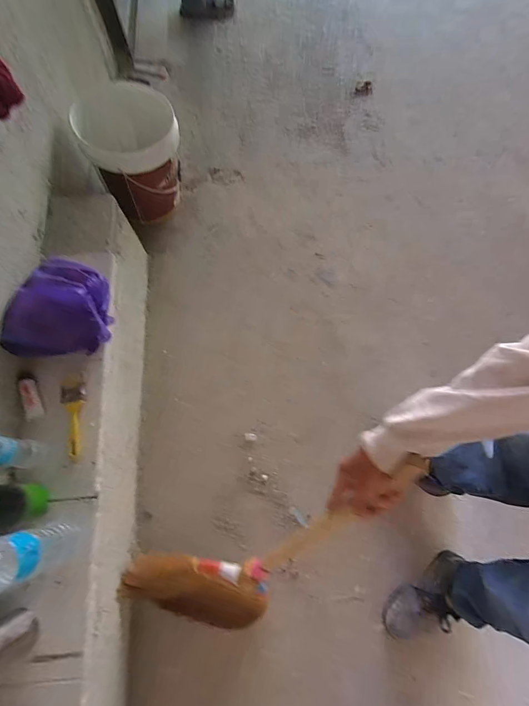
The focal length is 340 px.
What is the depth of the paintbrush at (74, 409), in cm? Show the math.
Opposite edges: (72, 377), (72, 460)
True size parallel to the image plane: about 18.0 cm
Size in pixels = 460 - 377 = 83 px
Distance = focal length * true size / size in pixels = 340 * 18.0 / 83 = 73.7 cm
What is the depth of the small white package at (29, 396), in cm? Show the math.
Opposite edges: (25, 377), (36, 419)
True size parallel to the image plane: about 9.4 cm
Size in pixels = sqrt((36 - 25)^2 + (419 - 377)^2) = 43 px
Distance = focal length * true size / size in pixels = 340 * 9.4 / 43 = 74.3 cm
